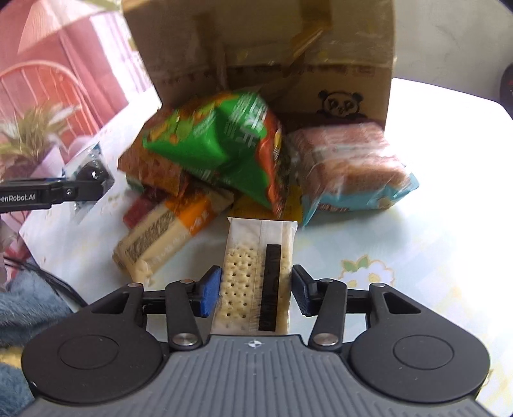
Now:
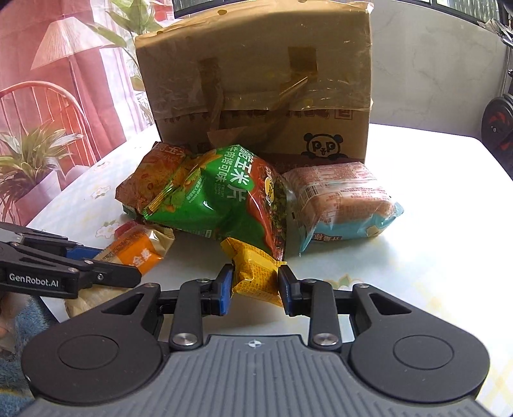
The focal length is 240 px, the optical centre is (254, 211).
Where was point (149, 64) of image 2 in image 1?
[140, 26]
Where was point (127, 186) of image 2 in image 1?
[128, 156]
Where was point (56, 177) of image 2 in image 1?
[59, 153]
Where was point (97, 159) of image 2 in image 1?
[99, 127]
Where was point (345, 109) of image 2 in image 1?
[366, 64]
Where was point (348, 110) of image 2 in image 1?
[369, 66]
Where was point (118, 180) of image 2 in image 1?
[121, 148]
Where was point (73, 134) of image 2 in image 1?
[71, 107]
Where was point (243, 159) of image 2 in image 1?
moved
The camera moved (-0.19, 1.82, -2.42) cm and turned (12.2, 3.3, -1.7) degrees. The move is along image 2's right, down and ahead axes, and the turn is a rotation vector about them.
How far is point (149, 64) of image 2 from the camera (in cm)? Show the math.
Match in image 1: (140, 26)
Lens distortion: too large to triangulate
Depth by eye ≈ 25.5 cm
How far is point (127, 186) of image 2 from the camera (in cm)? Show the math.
Match in image 1: (128, 156)
Lens distortion: too large to triangulate
Depth by eye ≈ 27.1 cm
